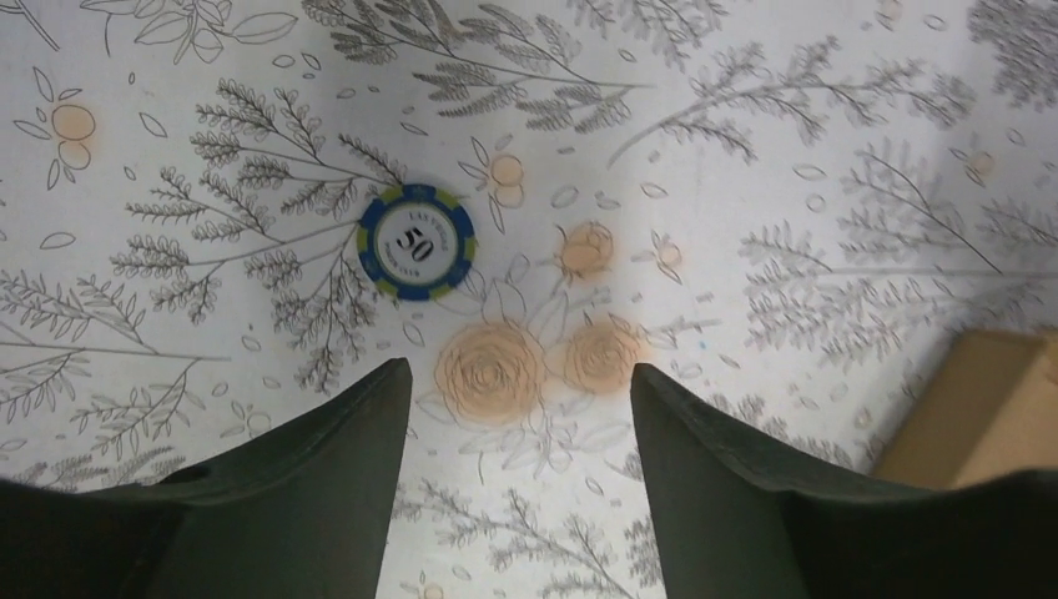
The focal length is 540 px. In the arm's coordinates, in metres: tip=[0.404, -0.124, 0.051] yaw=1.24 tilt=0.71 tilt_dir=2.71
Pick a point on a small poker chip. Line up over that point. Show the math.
Small poker chip: at (417, 243)
Where the gripper would land: (514, 337)
Error right in the picture ≈ -0.034 m
Error up in the picture ≈ 0.034 m
Picture right, in the arm's axes = (cos(yaw), sin(yaw)) = (cos(1.24), sin(1.24)) = (0.325, 0.946)
Picture up, in the arm's axes = (-sin(yaw), cos(yaw)) = (-0.946, 0.325)
Move = error right · picture right + error up · picture up = -0.034 · (0.325, 0.946) + 0.034 · (-0.946, 0.325) = (-0.043, -0.021) m
New position = tip + move = (0.404, -0.124) + (-0.043, -0.021) = (0.361, -0.145) m
Distance to move = √((-0.043)² + (-0.021)²) = 0.048 m
Lined up before moving (within 0.02 m)? 0.048 ≥ 0.02, so no
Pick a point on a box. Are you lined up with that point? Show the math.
Box: at (978, 433)
Where the gripper would land: (514, 337)
Error right in the picture ≈ 0.158 m
Error up in the picture ≈ -0.029 m
Picture right, in the arm's axes = (cos(yaw), sin(yaw)) = (cos(1.24), sin(1.24)) = (0.325, 0.946)
Picture up, in the arm's axes = (-sin(yaw), cos(yaw)) = (-0.946, 0.325)
Move = error right · picture right + error up · picture up = 0.158 · (0.325, 0.946) + (-0.029) · (-0.946, 0.325) = (0.079, 0.140) m
New position = tip + move = (0.404, -0.124) + (0.079, 0.140) = (0.483, 0.016) m
Distance to move = √(0.079² + 0.140²) = 0.161 m
Lined up (within 0.02 m)? 0.161 ≥ 0.02, so no
